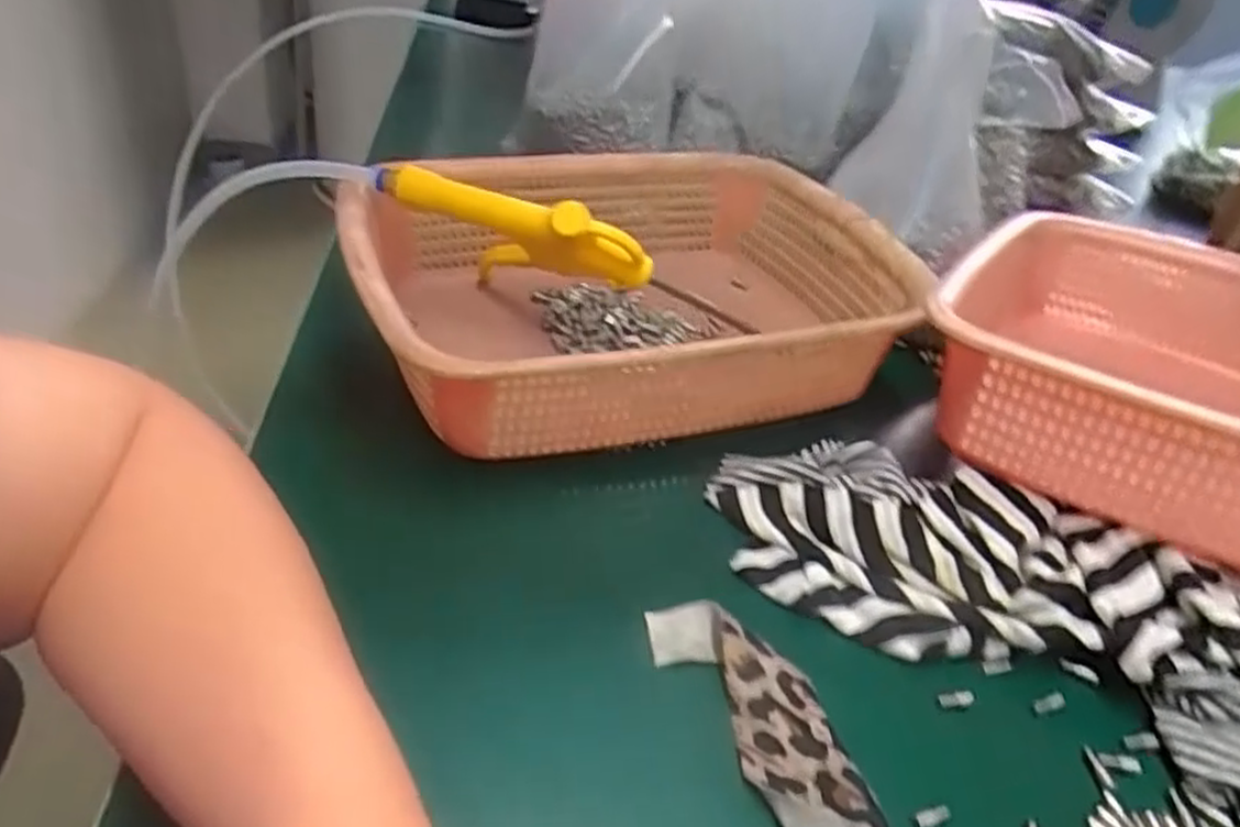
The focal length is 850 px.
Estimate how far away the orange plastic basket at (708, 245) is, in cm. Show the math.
Edge pixels: (365, 310), (935, 280)
Physical span ≈ 31.8 cm
Apparent span = sqrt((935 - 365)^2 + (310 - 280)^2) = 571 px
Depth = focal length * physical span / apparent span = 850 * 31.8 / 571 = 47.3 cm
